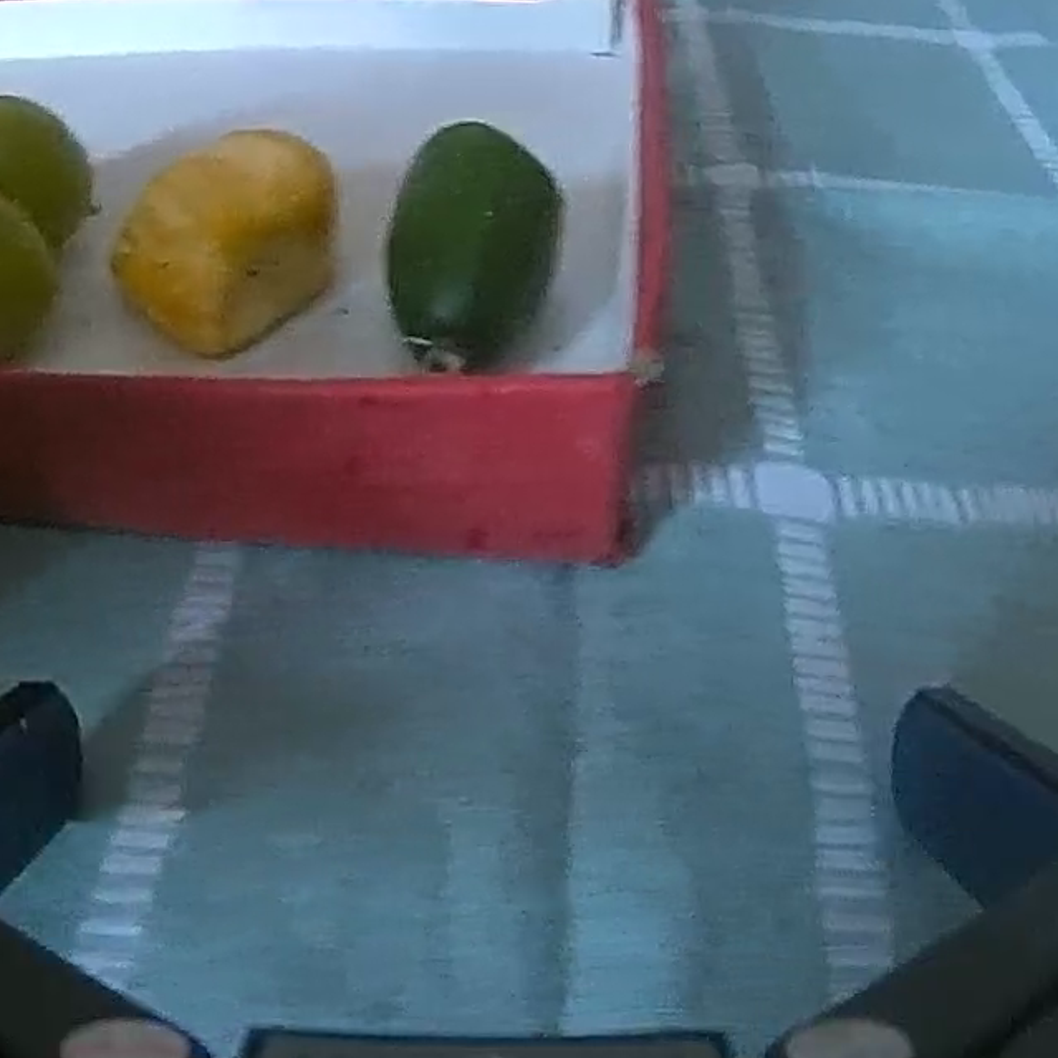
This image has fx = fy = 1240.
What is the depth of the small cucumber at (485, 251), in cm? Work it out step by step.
True span: about 2.9 cm
Opposite edges: (387, 232), (553, 265)
Span in pixels = sqrt((553 - 387)^2 + (265 - 232)^2) = 169 px
Depth = focal length * true span / span in pixels = 1240 * 2.9 / 169 = 21.3 cm
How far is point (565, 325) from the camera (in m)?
0.225
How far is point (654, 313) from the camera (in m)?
0.176
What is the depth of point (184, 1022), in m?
0.124
